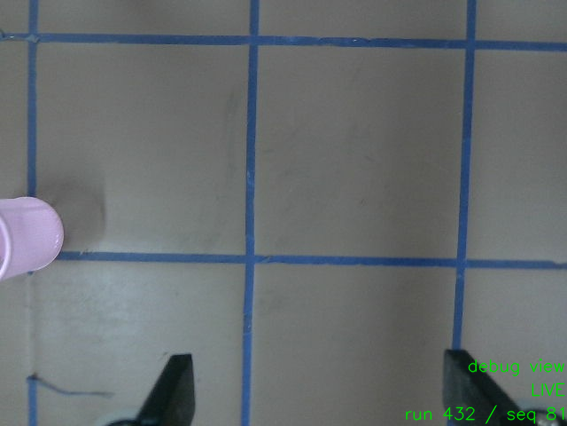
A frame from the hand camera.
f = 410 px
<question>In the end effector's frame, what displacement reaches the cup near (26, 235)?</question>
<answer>Estimate: 26 cm left, 1 cm up and 23 cm forward.</answer>
